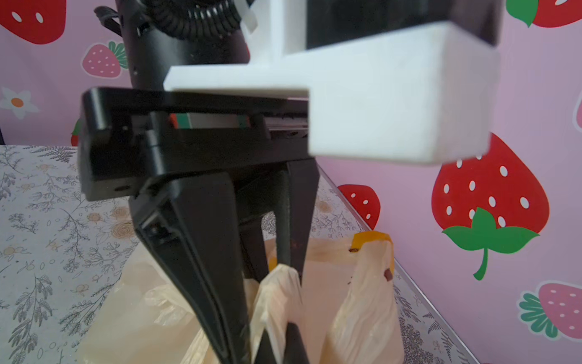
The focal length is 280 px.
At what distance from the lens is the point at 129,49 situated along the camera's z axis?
0.114 m

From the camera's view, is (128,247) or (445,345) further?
(445,345)

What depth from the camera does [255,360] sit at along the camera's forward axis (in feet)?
0.247

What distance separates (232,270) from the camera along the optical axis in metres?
0.100

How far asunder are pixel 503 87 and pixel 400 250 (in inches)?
13.04

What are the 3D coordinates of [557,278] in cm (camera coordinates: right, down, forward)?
(36.0, 12.3, 39.4)

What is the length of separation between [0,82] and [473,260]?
91.9 cm

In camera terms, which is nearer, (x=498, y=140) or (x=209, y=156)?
(x=209, y=156)

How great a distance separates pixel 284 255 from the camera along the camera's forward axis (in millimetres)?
121

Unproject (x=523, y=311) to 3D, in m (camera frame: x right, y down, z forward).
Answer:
(0.340, 0.177, 0.424)

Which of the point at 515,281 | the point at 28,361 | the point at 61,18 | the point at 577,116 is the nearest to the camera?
the point at 28,361

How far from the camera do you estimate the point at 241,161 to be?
10.4 cm

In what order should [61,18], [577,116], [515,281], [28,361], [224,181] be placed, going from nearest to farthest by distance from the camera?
[224,181], [28,361], [577,116], [515,281], [61,18]

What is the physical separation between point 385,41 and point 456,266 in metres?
0.562

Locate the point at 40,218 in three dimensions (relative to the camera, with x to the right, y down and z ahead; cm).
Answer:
(-38.9, 5.3, 42.4)

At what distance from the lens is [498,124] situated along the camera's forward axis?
0.452m

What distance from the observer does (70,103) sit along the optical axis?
1.939 feet

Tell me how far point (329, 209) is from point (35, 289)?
0.524m

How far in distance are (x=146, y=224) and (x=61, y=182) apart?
1.732 ft

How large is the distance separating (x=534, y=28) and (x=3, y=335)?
0.762 m

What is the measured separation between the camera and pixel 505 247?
44.3cm

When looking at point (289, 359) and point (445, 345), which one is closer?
point (289, 359)

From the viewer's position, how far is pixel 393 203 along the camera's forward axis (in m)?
0.623
